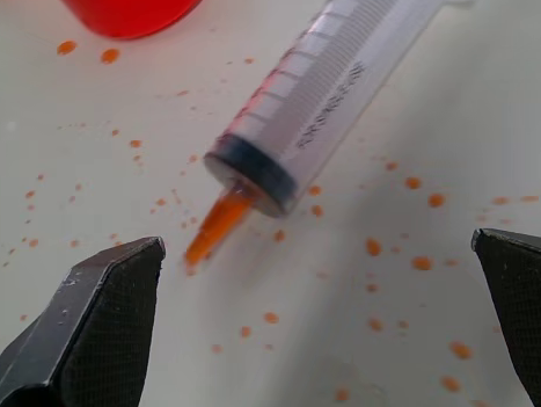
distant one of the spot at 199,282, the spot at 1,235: spot at 1,235
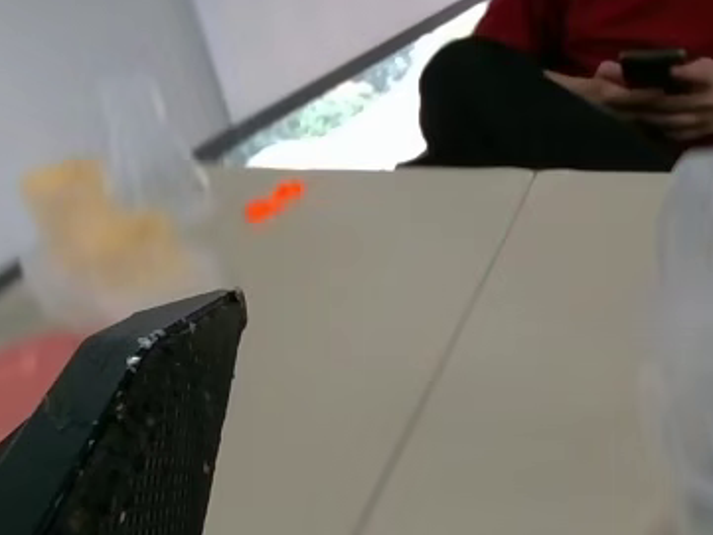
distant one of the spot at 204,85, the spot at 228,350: spot at 204,85
